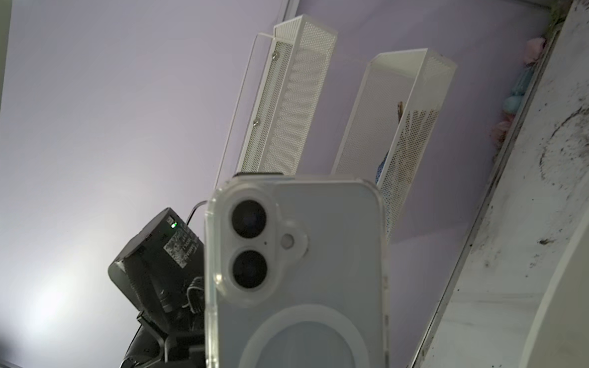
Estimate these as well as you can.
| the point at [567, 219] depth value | 17.9 in |
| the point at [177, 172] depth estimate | 26.0 in |
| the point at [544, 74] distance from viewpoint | 22.9 in |
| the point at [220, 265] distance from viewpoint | 3.5 in |
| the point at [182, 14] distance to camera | 24.4 in |
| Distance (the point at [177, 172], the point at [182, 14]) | 11.1 in |
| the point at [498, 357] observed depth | 18.6 in |
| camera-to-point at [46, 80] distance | 24.6 in |
